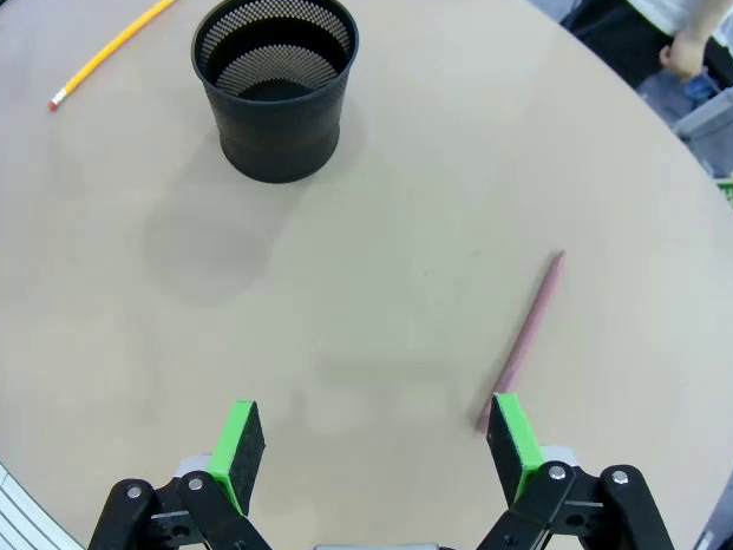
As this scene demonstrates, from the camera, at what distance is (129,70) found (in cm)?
27.3

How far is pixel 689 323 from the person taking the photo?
312 millimetres

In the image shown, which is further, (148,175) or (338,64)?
(148,175)

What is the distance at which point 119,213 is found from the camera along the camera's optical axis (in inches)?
10.07

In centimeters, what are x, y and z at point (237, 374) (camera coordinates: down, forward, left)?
(6.1, 25.1, 7.9)

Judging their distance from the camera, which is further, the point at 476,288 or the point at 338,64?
the point at 476,288

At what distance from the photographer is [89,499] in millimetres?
219

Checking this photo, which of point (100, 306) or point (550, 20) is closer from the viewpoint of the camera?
point (100, 306)

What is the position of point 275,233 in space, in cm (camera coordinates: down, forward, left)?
(-2.7, 27.0, 5.8)

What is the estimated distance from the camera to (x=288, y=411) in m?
0.252

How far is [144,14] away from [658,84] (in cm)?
186.5

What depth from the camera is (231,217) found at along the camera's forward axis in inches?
10.52

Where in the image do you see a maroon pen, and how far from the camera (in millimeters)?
(524, 338), 279 millimeters

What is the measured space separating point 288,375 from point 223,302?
0.061 metres

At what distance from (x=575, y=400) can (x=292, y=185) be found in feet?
0.833

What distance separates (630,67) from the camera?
26.68 inches

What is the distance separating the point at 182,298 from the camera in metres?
0.254

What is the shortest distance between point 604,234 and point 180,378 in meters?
0.331
